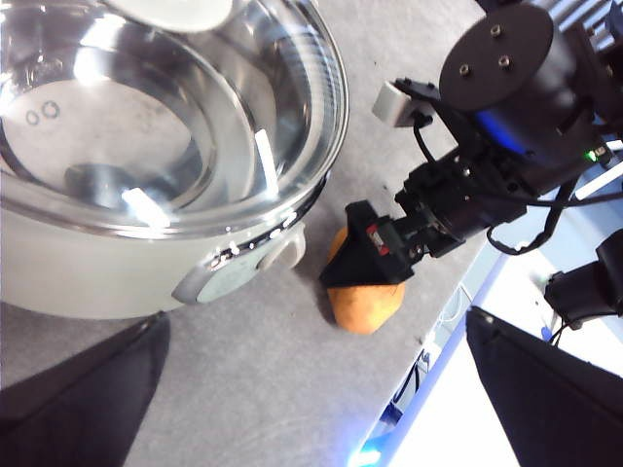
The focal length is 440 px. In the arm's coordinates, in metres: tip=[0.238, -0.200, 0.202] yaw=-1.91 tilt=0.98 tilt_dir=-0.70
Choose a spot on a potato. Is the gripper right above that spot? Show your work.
Potato: pixel (361, 297)
Going straight down, the gripper lands at: (180, 414)
Error right in the image ≈ 0.120 m
Error up in the image ≈ 0.088 m
Image right, in the arm's axes = (cos(yaw), sin(yaw)) = (cos(-1.91), sin(-1.91)) = (-0.333, -0.943)
Image up, in the arm's axes = (-sin(yaw), cos(yaw)) = (0.943, -0.333)
Move = error right · image right + error up · image up = 0.120 · (-0.333, -0.943) + 0.088 · (0.943, -0.333) = (0.043, -0.142) m
New position = tip + move = (0.238, -0.200) + (0.043, -0.142) = (0.281, -0.342) m
Distance to move = √(0.043² + (-0.142)²) = 0.148 m
Lined up (within 0.02 m)? 0.148 ≥ 0.02, so no
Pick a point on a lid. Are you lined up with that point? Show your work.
Lid: pixel (176, 107)
Going straight down, the gripper lands at: (180, 414)
Error right in the image ≈ -0.044 m
Error up in the image ≈ 0.215 m
Image right, in the arm's axes = (cos(yaw), sin(yaw)) = (cos(-1.91), sin(-1.91)) = (-0.333, -0.943)
Image up, in the arm's axes = (-sin(yaw), cos(yaw)) = (0.943, -0.333)
Move = error right · image right + error up · image up = -0.044 · (-0.333, -0.943) + 0.215 · (0.943, -0.333) = (0.217, -0.030) m
New position = tip + move = (0.238, -0.200) + (0.217, -0.030) = (0.455, -0.230) m
Distance to move = √(0.217² + (-0.030)²) = 0.219 m
Lined up (within 0.02 m)? 0.219 ≥ 0.02, so no
